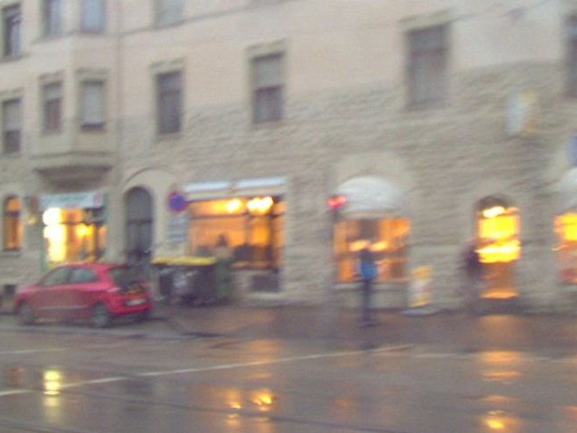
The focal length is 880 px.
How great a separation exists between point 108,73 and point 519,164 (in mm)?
14035

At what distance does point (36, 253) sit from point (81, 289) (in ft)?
33.9

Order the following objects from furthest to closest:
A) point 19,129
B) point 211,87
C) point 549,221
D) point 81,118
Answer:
point 19,129 > point 81,118 > point 211,87 > point 549,221

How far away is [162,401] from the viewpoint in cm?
2713

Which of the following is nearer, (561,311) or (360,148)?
(561,311)

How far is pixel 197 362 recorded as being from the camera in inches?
513

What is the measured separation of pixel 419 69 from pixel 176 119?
27.5 ft

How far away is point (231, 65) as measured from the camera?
26288 millimetres

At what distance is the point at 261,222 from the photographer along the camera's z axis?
3212 centimetres

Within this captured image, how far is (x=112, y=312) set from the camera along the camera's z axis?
67.6 feet

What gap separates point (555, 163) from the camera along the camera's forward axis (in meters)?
21.3

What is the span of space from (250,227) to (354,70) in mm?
9298

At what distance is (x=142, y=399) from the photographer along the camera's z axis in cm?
2850

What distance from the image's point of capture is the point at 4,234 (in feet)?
106

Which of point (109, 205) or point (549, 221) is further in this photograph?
point (109, 205)

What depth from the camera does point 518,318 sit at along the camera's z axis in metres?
20.3

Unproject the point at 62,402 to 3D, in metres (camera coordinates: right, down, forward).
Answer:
(-7.57, 6.04, 29.03)

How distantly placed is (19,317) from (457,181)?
452 inches

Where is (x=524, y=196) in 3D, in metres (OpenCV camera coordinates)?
(5.57, -0.46, 21.19)

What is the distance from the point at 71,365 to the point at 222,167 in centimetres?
1438

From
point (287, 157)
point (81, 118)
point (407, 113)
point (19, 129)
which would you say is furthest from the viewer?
point (19, 129)

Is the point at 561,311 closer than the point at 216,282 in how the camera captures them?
Yes

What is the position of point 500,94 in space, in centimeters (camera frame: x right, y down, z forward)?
(509, -283, 2158)
